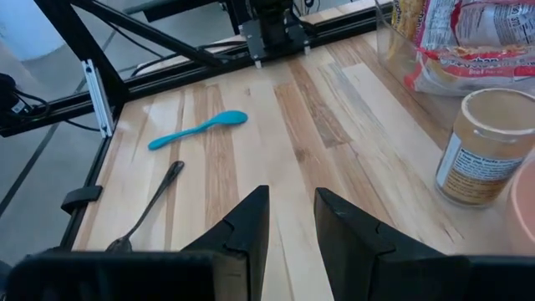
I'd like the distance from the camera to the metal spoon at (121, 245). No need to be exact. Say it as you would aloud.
Three hundred twenty-five millimetres.
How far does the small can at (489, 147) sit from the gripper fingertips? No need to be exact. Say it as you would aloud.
Two hundred one millimetres.
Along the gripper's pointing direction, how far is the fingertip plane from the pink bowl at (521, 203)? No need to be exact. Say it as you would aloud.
Eighty-nine millimetres.
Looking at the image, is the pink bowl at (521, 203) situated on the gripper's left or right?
Right.
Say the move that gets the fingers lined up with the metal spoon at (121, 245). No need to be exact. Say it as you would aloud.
Left one hundred eighty-seven millimetres and down one hundred sixty-four millimetres.
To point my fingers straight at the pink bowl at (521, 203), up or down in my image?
Down.
